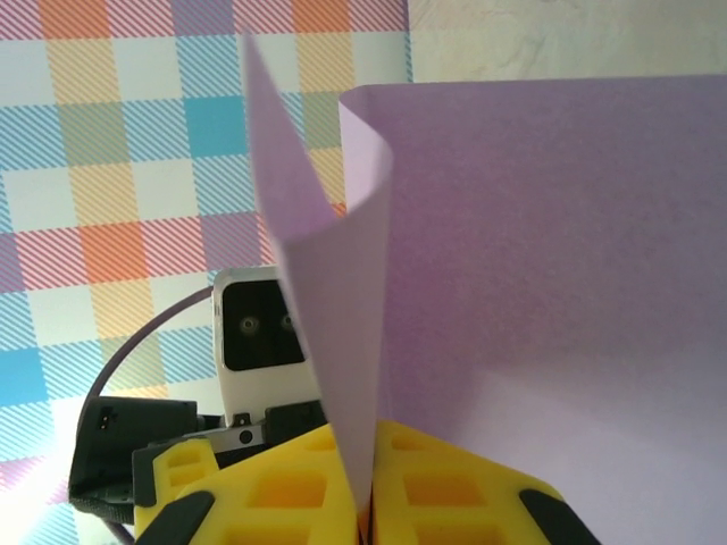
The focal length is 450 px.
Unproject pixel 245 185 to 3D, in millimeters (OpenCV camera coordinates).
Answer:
(-167, -132, 665)

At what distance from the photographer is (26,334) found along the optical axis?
2.047 feet

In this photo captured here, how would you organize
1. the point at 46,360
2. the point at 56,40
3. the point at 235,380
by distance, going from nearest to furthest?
the point at 235,380 → the point at 56,40 → the point at 46,360

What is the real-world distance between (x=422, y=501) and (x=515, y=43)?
16.04 inches

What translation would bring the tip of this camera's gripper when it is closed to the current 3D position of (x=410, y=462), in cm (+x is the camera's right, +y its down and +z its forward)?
(0.7, -0.5, -2.1)

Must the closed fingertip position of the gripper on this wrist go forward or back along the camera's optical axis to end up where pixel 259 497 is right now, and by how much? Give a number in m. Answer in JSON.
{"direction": "back", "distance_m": 0.026}

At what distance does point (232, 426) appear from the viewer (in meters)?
0.201

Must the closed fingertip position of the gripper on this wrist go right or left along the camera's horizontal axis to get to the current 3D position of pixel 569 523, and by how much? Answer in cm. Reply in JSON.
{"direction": "right", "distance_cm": 2.5}

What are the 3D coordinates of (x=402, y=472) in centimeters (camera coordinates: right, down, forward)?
(0.7, 3.1, 6.9)

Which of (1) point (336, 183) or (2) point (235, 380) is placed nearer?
(2) point (235, 380)

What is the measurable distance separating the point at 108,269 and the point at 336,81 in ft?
1.424

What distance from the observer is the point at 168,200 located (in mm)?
644

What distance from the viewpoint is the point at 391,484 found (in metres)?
0.065

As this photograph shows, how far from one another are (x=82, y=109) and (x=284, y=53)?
289mm

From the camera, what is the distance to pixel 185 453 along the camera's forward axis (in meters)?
0.157

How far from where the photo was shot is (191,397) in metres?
0.673

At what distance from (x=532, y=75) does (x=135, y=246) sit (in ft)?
1.821

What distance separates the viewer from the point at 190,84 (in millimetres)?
628

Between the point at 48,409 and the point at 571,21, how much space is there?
785 mm

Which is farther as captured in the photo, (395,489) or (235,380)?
(235,380)

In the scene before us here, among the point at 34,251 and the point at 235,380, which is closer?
the point at 235,380

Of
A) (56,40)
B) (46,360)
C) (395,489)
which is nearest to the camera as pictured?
(395,489)

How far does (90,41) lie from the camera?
1.946 ft

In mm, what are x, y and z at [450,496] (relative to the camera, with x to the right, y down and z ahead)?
(14, 34, 67)

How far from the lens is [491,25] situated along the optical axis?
414 mm

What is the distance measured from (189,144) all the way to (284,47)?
19.9 centimetres

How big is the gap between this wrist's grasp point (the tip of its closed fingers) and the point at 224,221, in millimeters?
617
